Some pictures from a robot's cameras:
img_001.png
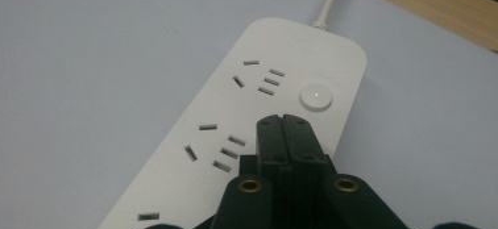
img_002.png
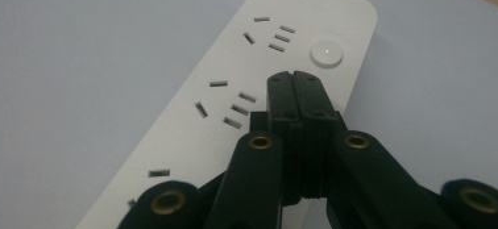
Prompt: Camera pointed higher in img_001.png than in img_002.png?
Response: yes

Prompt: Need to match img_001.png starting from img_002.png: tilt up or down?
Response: up

